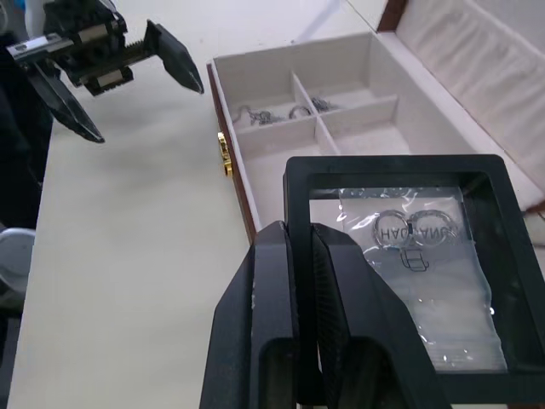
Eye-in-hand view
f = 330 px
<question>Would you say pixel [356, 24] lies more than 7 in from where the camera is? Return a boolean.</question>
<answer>true</answer>
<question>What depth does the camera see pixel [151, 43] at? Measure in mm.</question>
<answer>253</answer>
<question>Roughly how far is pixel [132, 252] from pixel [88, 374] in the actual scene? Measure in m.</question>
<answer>0.083</answer>
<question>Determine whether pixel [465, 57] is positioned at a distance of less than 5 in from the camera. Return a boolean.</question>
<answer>false</answer>
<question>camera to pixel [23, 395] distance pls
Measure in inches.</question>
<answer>7.9</answer>
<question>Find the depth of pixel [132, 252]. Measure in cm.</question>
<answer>25.1</answer>
